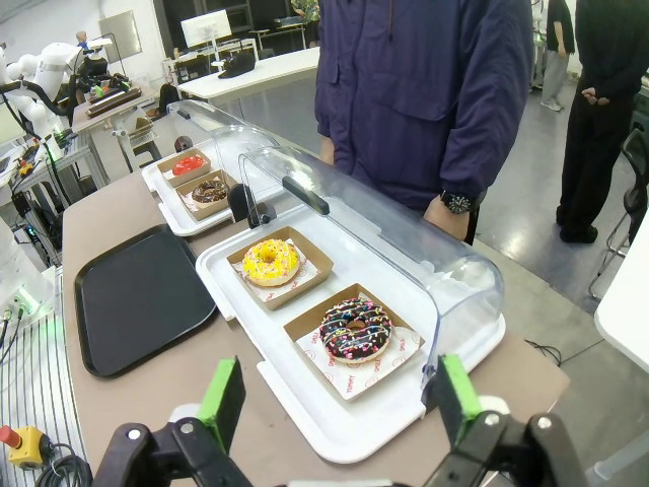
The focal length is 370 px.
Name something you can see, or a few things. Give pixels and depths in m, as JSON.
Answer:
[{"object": "tray", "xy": [137, 296], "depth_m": 0.625}]

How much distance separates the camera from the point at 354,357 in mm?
431

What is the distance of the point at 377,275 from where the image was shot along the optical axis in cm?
55.4

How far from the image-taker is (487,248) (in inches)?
64.99

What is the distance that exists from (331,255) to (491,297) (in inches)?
11.88

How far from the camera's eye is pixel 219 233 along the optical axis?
729 millimetres

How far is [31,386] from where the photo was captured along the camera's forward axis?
0.626 metres

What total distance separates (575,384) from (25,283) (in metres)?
1.794

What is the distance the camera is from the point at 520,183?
2020 millimetres

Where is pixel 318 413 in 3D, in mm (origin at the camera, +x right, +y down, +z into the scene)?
(1, 183, 402)

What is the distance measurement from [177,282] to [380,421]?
1.420ft

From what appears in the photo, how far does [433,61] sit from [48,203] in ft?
9.703

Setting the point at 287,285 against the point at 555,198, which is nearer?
the point at 287,285

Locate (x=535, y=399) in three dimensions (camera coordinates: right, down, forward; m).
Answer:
(0.251, 0.166, 0.354)

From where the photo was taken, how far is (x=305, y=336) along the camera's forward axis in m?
0.487

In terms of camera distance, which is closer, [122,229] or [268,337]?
[268,337]

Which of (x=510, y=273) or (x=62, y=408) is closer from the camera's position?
(x=62, y=408)

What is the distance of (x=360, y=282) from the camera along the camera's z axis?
54.6 centimetres
